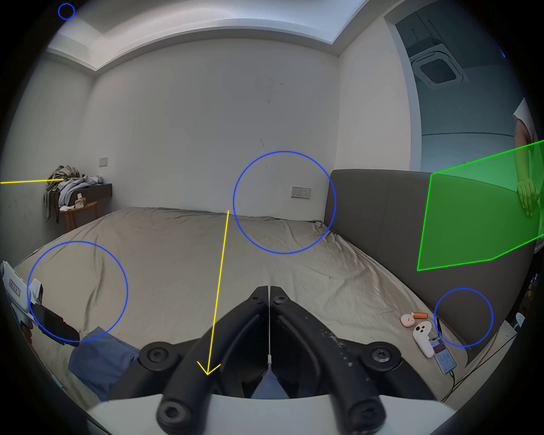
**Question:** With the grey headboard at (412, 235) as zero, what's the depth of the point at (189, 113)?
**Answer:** The additional distance from the camera to the point at (189, 113), beyond the grey headboard at (412, 235), is 60.2 cm.

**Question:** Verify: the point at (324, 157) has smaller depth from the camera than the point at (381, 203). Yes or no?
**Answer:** no

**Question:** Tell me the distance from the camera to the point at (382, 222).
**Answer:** The camera's distance to the point at (382, 222) comes out to 70.2 cm.

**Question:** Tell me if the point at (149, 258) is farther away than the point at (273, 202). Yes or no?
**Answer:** no

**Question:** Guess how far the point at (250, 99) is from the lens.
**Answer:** The range from the camera to the point at (250, 99) is 114.5 cm.

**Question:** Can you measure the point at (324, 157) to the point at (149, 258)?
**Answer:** Taking depth into account, the point at (324, 157) and the point at (149, 258) are 148.0 cm apart.

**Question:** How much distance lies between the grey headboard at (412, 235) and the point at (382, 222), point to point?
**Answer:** The grey headboard at (412, 235) and the point at (382, 222) are 20.3 cm apart.

